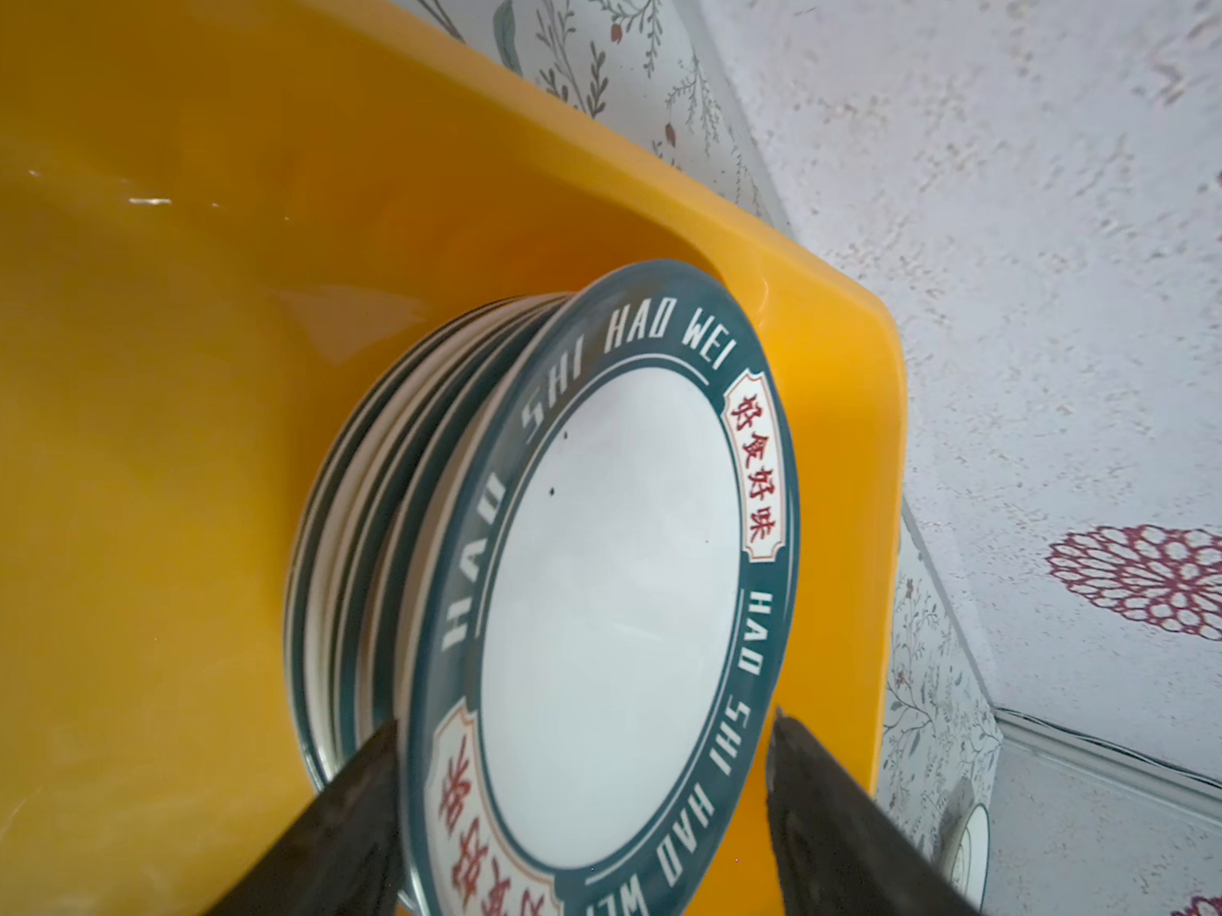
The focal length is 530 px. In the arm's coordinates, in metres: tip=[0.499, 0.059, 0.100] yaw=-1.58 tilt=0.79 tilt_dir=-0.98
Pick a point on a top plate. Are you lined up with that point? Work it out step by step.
Top plate: pixel (615, 598)
Where the gripper would land, going straight down: (497, 683)
Gap right in the picture ≈ 0.044 m
Gap up in the picture ≈ 0.006 m
Picture right, in the arm's axes = (cos(yaw), sin(yaw)) = (cos(-1.58), sin(-1.58)) = (-0.009, -1.000)
Picture up, in the arm's axes = (-sin(yaw), cos(yaw)) = (1.000, -0.009)
Move = gap right · picture right + gap up · picture up = 0.044 · (-0.009, -1.000) + 0.006 · (1.000, -0.009) = (0.006, -0.044) m
Target = tip + move = (0.499, 0.059) + (0.006, -0.044) = (0.505, 0.015) m
Length of the move = √(0.006² + (-0.044)²) = 0.044 m
Lined up (within 0.02 m)? 0.044 ≥ 0.02, so no
